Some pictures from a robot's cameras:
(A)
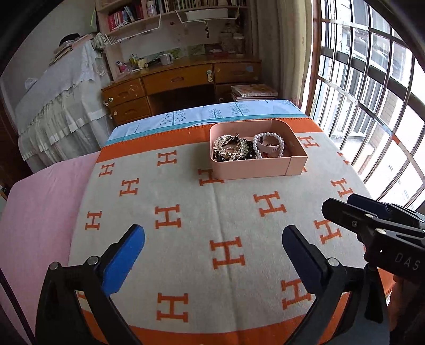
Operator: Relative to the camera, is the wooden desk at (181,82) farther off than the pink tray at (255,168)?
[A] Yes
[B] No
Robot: A
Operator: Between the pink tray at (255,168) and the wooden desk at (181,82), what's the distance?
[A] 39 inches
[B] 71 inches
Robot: A
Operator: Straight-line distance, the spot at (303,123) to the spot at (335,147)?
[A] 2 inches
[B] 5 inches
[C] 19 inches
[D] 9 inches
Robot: B
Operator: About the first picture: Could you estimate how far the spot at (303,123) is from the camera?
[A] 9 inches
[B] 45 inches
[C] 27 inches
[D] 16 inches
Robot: D
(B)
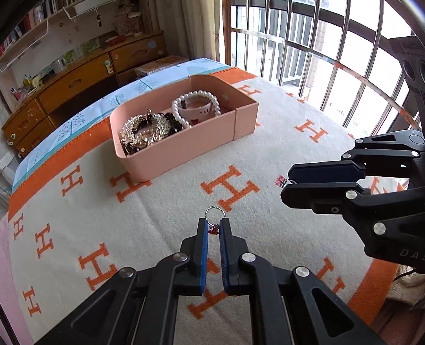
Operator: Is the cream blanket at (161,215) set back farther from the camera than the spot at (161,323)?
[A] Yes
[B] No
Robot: A
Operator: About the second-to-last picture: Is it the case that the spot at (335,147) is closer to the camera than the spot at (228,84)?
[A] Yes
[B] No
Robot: A
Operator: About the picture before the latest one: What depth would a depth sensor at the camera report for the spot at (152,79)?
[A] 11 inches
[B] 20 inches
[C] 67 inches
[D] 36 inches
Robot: D
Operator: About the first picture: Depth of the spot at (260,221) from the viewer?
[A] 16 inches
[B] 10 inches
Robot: B
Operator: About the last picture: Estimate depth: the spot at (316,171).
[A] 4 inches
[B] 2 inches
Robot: A
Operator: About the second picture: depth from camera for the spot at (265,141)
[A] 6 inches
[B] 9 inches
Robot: B
